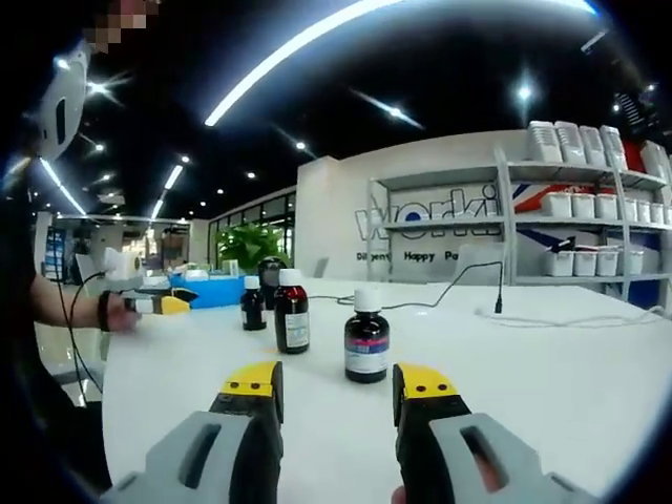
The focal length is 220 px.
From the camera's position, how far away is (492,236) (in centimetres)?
215.2

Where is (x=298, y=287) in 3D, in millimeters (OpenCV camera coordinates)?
(-62, 39, 291)

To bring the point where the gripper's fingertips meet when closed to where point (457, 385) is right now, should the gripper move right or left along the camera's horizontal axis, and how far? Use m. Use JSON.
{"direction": "right", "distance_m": 0.104}

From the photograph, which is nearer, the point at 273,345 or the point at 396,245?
the point at 273,345

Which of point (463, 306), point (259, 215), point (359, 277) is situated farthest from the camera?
point (259, 215)

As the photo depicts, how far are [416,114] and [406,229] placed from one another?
1.541m

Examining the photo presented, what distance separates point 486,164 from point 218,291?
241.8 cm

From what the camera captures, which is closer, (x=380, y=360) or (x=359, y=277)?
(x=380, y=360)

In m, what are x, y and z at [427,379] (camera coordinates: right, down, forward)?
(0.036, 0.052, 0.081)

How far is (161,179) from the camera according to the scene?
3.425 metres

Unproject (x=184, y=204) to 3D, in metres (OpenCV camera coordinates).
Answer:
(-4.614, -1.551, 5.026)

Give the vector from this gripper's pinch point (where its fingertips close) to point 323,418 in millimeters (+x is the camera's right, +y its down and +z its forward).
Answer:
(-29, 77, 21)

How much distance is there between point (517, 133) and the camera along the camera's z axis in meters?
1.861

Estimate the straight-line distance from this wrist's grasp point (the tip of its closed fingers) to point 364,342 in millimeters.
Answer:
79

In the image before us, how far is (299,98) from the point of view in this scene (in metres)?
2.143

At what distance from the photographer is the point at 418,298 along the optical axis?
67.4 cm

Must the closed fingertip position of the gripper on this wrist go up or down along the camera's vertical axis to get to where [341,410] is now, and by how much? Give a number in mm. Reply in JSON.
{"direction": "down", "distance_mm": 77}

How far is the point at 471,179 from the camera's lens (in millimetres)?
2168

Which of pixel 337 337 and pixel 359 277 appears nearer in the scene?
pixel 337 337

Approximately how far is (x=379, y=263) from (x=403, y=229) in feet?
1.815

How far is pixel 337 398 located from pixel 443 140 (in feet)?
10.467

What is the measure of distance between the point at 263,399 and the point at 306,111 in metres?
3.105

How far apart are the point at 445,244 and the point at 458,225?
298 millimetres

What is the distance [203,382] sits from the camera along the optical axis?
6.87 inches

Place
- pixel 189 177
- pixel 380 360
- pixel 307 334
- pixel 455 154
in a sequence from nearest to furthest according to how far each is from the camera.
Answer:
pixel 380 360 < pixel 307 334 < pixel 455 154 < pixel 189 177

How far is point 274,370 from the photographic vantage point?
0.090 meters

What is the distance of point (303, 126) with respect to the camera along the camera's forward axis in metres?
2.736
